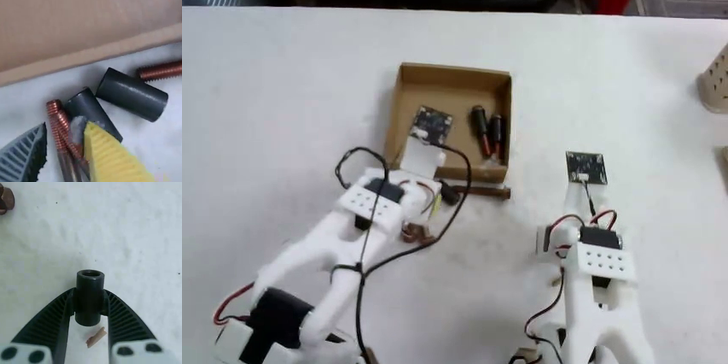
The distance between the lens and the loose sleeve at pixel (132, 94) is 150 mm.
distance from the cardboard box at pixel (48, 67) to the surface at (144, 57) is roughly 77 mm
The real-world distance between the surface at (177, 57) and the loose sleeve at pixel (132, 94) is approximately 47 mm.
The direct distance between the surface at (47, 92) and the bolt at pixel (58, 116) works out to 20 mm.
Out of the bolt at pixel (58, 116) and the cardboard box at pixel (48, 67), closest to the camera is the cardboard box.
From the viewpoint of this photo, the surface at (144, 57) is 171 mm away.
